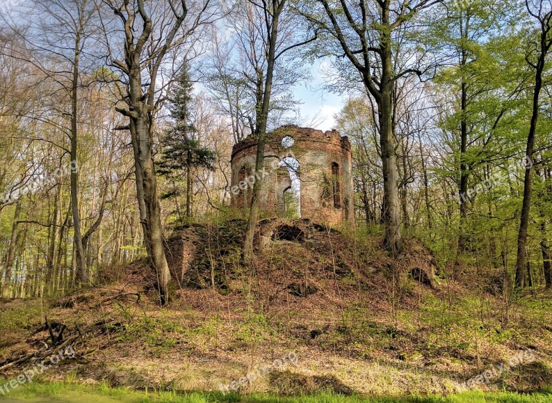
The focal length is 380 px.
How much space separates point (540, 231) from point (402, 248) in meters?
5.35

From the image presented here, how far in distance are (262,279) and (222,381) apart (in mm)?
5709

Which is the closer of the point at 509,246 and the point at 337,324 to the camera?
the point at 337,324

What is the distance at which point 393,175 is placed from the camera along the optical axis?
39.5 ft

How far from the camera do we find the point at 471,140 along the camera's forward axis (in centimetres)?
1861

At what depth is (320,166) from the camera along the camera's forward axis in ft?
61.1

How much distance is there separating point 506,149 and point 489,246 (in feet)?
20.5

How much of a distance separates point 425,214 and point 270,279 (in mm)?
9542

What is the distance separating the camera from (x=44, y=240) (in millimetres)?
24703

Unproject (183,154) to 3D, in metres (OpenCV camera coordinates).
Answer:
(-5.08, -2.55, 20.78)

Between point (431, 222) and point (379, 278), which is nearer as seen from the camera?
point (379, 278)

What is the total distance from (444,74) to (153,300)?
40.6 ft

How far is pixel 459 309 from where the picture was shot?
7824 millimetres

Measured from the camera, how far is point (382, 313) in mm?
9320

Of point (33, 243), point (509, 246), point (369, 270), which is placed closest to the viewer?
point (509, 246)

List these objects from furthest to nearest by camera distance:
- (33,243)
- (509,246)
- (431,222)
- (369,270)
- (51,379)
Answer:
(33,243)
(431,222)
(369,270)
(509,246)
(51,379)

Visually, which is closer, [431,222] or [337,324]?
[337,324]

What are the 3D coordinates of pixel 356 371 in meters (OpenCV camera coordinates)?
(1.28, 2.71, 6.07)

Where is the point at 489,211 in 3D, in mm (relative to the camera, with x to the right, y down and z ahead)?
(8227, 374, 14602)

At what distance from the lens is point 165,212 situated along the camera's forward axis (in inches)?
1145

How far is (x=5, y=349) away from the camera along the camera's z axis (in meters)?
7.15

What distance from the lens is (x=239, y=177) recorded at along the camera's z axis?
2041 centimetres

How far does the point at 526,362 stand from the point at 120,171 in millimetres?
22466
